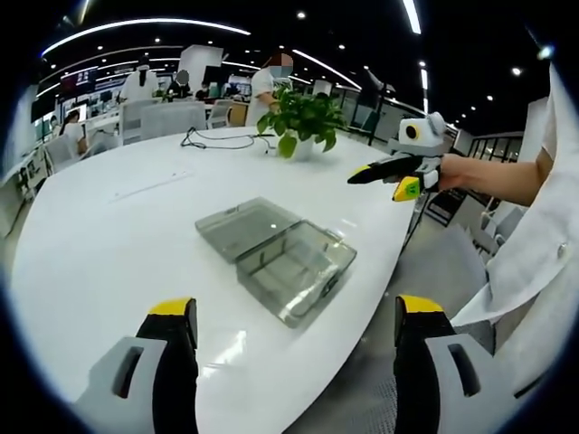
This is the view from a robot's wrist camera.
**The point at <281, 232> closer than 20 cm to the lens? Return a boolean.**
false

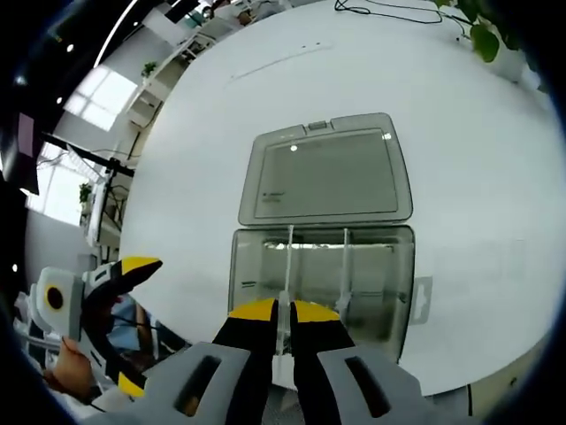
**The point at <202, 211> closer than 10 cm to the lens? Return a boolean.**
false

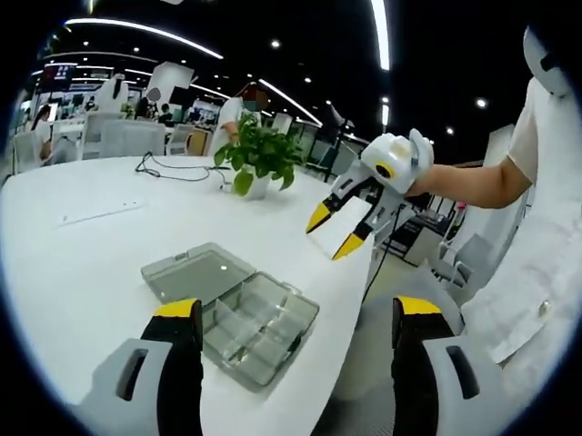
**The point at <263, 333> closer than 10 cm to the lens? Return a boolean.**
false

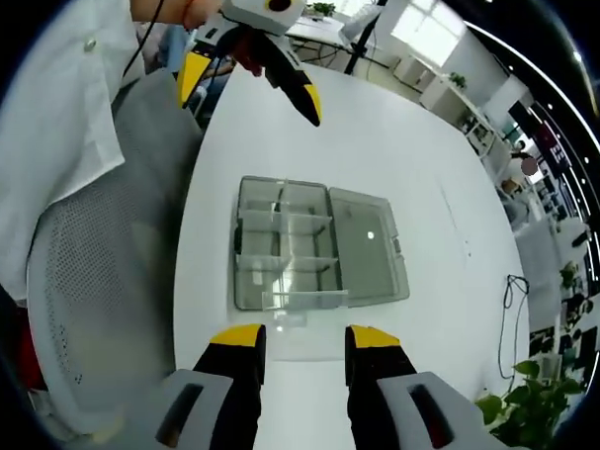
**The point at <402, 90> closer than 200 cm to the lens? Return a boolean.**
false

